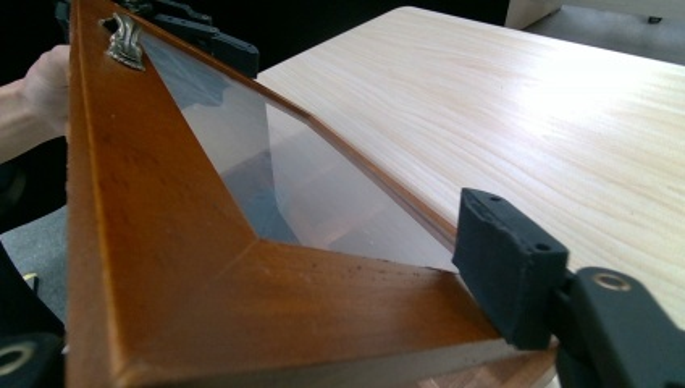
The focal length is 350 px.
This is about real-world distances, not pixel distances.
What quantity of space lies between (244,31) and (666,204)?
93.4 centimetres

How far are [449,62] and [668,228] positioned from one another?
0.32 m

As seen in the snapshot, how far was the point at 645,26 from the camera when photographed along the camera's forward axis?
1787mm

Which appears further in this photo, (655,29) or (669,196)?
(655,29)

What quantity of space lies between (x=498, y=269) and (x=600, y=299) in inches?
0.86

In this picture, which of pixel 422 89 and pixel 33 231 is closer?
pixel 422 89

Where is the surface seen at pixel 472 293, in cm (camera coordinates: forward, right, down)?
(9.5, 3.5, 2.7)

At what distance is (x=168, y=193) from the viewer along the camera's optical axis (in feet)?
0.21

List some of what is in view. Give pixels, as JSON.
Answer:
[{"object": "metal latch", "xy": [123, 41]}]

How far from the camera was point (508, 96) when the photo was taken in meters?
0.39

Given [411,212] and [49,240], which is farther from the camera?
[49,240]

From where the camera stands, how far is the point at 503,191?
0.30m

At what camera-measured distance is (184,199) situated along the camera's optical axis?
0.07m

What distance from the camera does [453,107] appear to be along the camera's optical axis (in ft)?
1.32

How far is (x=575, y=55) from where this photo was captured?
42.4 cm

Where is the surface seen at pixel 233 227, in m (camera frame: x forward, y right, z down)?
(0.065, -0.020, 0.006)

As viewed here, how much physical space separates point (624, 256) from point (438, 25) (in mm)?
460

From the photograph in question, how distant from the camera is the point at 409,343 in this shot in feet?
0.21
